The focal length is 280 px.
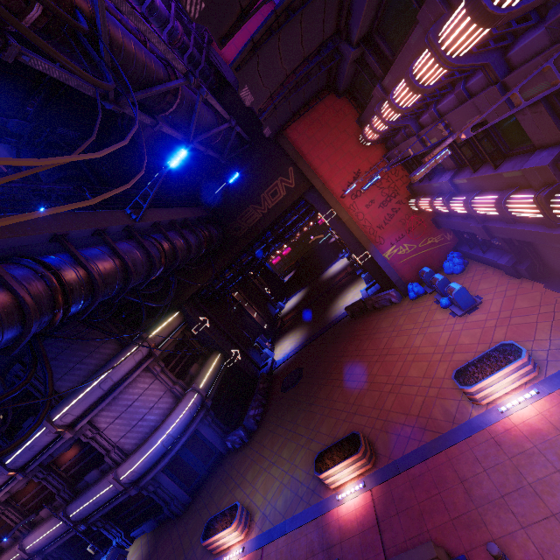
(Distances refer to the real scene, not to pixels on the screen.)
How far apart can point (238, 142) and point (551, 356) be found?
18.2 m

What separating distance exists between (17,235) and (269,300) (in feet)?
111

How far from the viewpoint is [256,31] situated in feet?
23.9

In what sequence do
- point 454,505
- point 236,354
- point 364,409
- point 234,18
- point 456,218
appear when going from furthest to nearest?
point 236,354 → point 456,218 → point 364,409 → point 454,505 → point 234,18

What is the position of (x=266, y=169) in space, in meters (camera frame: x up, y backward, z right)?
(7.39, -18.69, -0.91)

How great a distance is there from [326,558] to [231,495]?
740 cm

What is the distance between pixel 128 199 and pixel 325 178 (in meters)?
14.5

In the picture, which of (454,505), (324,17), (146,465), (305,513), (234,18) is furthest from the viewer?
(146,465)

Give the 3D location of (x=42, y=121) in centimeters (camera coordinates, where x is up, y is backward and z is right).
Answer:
(705, -1244, -1055)

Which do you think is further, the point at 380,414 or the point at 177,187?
the point at 177,187

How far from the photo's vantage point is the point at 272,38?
748 cm

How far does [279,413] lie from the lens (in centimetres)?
1752

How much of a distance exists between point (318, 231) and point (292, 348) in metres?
48.8

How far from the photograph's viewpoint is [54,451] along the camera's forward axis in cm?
1655

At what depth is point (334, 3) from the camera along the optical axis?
8.61 m

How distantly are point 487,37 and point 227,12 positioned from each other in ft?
17.9

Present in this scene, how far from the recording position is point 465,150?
1051cm

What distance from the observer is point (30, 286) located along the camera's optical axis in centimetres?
615

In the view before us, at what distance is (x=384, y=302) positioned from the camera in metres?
18.5

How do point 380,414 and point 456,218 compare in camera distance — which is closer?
point 380,414

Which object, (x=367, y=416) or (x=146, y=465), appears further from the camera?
(x=146, y=465)

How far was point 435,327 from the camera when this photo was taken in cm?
1359

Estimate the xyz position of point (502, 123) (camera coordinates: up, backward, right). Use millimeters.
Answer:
(4541, -8141, 6474)
